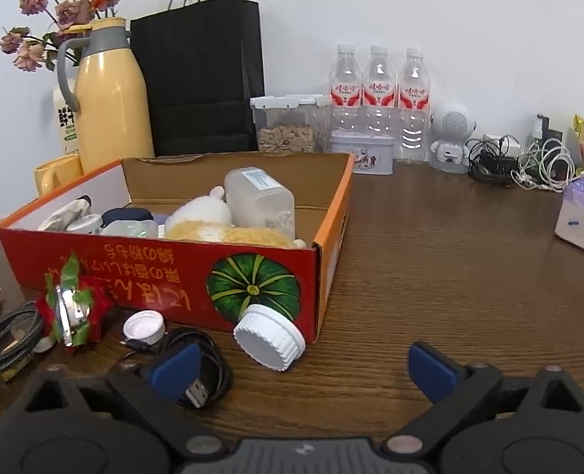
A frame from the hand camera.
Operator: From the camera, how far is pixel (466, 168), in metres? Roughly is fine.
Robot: 0.58
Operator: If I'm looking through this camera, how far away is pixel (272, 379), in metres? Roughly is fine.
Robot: 0.19
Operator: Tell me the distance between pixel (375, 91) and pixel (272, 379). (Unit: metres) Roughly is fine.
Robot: 0.53
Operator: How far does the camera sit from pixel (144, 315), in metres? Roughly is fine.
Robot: 0.22
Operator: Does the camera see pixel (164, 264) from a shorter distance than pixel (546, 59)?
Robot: yes
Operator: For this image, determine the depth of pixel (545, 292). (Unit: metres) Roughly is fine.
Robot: 0.24
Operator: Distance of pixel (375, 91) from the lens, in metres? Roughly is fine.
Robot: 0.56
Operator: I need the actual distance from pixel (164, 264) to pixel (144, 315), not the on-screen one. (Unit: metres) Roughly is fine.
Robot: 0.05
